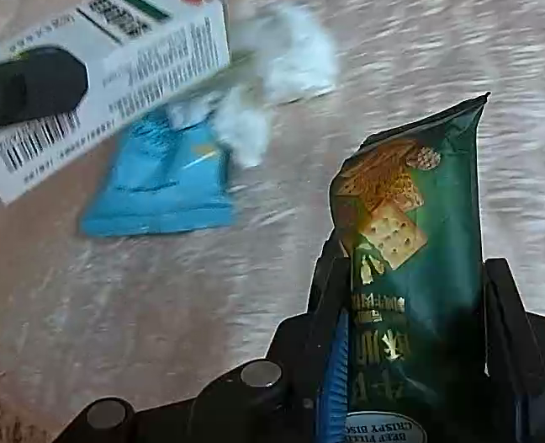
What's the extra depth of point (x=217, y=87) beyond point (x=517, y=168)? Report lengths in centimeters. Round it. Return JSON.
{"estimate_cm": 5}

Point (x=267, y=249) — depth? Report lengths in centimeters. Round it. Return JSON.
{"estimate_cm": 24}

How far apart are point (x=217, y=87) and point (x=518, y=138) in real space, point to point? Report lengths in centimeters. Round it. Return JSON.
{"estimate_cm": 16}

